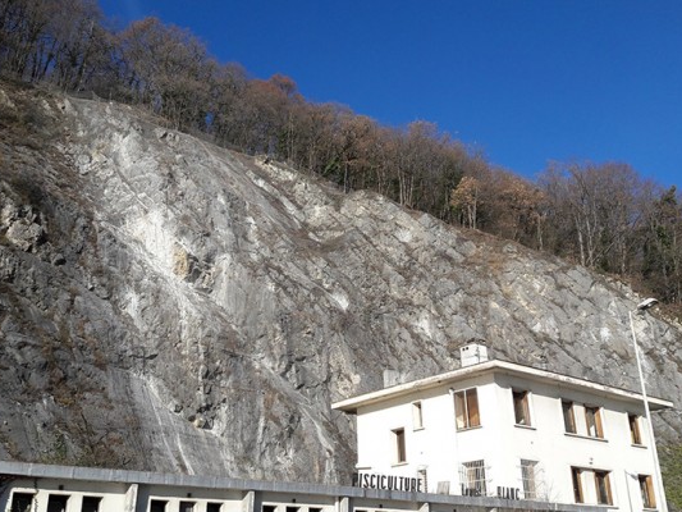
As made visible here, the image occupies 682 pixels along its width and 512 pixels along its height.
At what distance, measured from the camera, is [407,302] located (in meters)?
48.7

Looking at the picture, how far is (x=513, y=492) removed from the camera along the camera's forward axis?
2369 centimetres

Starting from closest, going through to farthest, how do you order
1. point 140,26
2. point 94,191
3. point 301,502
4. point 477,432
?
point 301,502 → point 477,432 → point 94,191 → point 140,26

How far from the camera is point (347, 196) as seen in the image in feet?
191

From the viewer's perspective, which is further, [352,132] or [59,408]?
[352,132]

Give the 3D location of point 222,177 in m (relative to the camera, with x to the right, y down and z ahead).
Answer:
(-8.22, -5.44, 49.23)

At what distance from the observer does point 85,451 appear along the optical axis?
88.0ft

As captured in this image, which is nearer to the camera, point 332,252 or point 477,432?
point 477,432

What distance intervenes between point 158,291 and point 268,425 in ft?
30.8

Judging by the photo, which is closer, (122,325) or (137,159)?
(122,325)

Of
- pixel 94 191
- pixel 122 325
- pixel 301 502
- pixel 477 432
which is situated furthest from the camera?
pixel 94 191

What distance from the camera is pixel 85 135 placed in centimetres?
4733

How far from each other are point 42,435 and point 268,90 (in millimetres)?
52333

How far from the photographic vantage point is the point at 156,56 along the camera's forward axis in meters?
64.8

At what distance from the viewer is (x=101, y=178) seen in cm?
4391

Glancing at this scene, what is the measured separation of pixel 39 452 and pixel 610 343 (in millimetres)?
39833

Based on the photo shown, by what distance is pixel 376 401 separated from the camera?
30.8 meters

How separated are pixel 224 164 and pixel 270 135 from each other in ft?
58.6

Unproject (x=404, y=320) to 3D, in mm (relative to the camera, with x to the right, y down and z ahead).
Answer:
(4262, 4300, 47134)

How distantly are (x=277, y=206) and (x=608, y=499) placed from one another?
105ft

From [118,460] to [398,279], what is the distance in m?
26.6

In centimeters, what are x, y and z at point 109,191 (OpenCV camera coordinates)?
(-1394, -389, 4305)

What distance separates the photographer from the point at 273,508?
18373 millimetres
